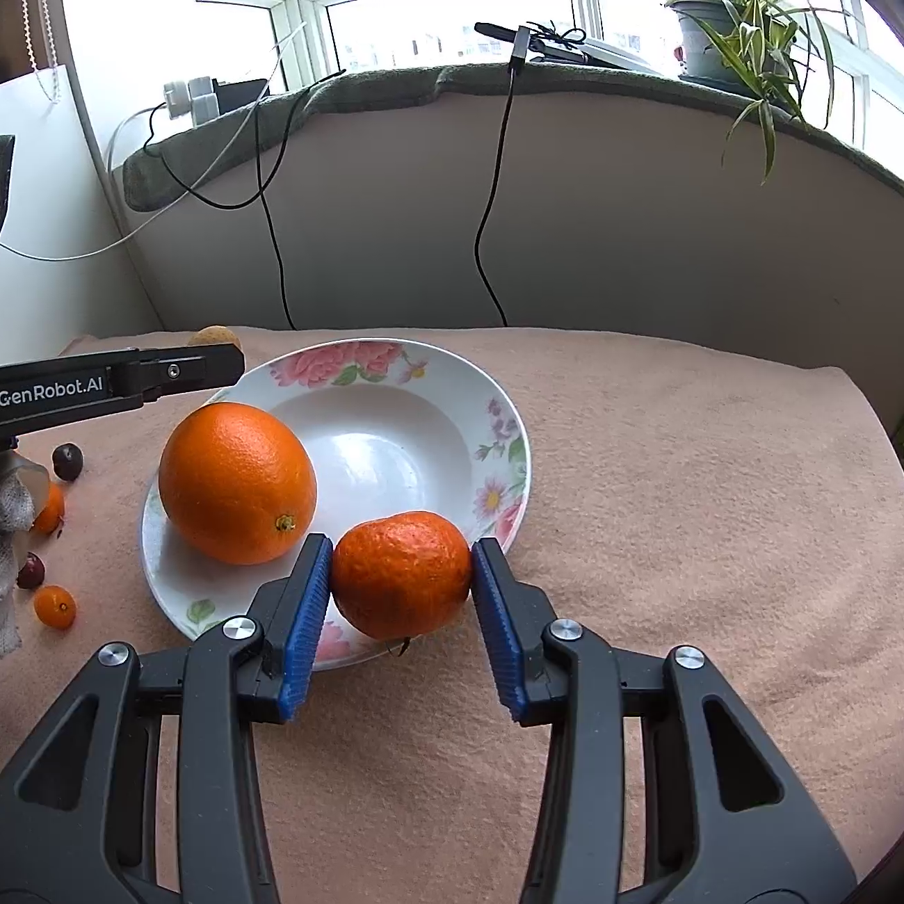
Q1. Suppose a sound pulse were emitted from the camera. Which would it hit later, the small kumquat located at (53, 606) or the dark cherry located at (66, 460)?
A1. the dark cherry

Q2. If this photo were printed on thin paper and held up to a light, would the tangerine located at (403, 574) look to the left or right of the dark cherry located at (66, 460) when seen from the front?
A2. right

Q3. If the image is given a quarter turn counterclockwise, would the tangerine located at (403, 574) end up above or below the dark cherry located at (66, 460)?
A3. above

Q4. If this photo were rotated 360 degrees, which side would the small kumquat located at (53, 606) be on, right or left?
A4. left

